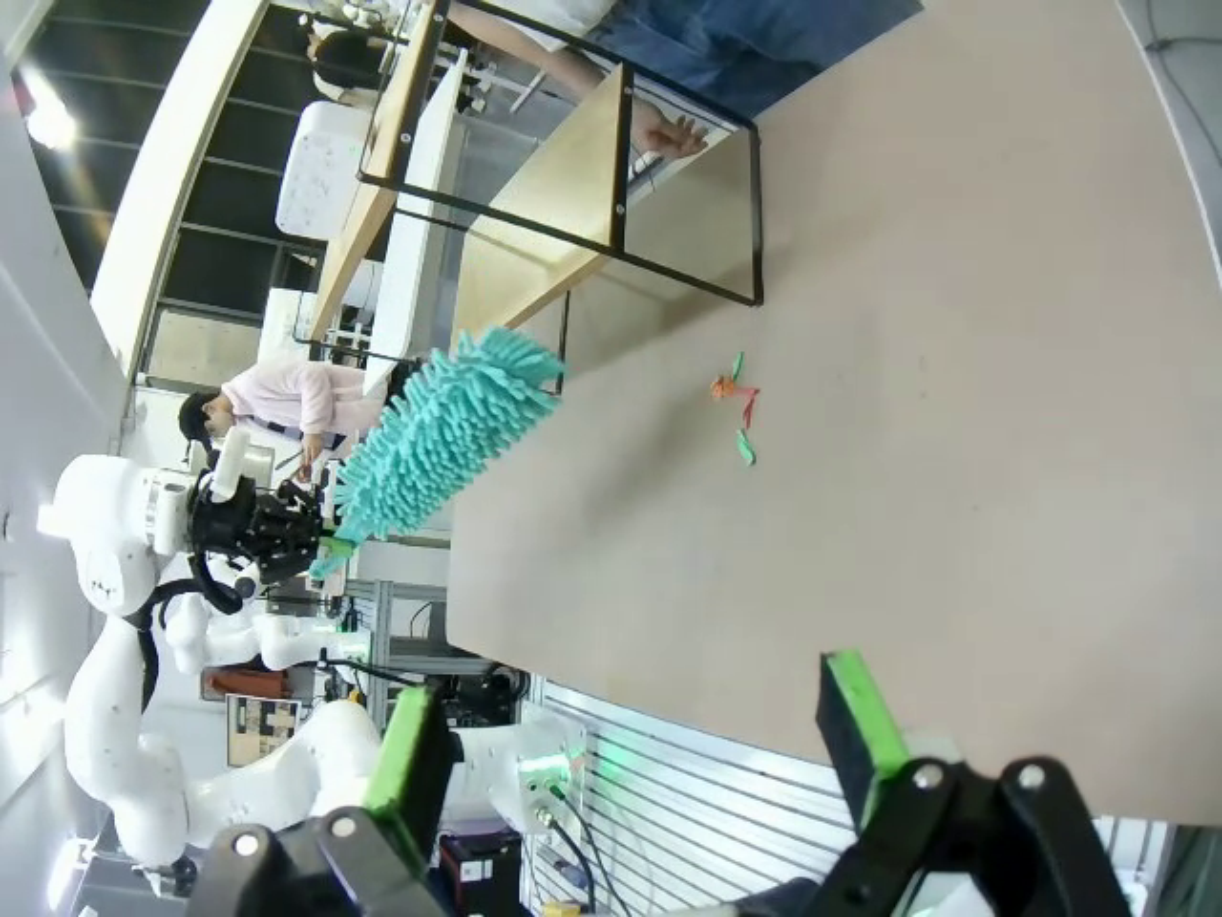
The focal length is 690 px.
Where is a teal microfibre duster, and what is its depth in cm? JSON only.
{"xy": [478, 400], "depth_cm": 55.9}
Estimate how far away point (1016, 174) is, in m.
0.377
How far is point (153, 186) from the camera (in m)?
4.592
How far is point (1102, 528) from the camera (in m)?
0.316
